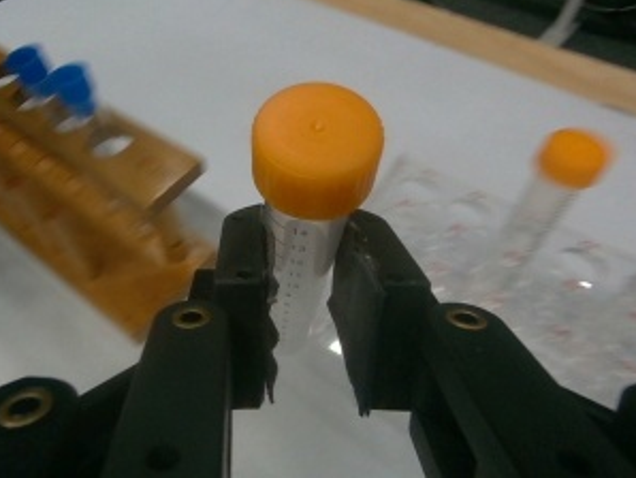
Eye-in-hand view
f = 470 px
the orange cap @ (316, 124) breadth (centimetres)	2
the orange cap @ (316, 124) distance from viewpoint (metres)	0.07
